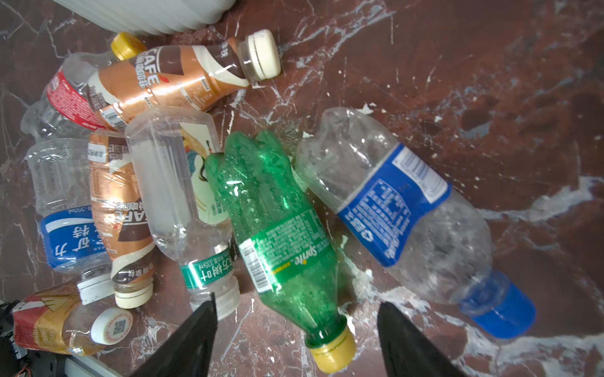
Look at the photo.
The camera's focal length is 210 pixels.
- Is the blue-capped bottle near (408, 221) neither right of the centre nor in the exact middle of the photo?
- no
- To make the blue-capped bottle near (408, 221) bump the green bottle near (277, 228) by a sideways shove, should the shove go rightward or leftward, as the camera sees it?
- leftward
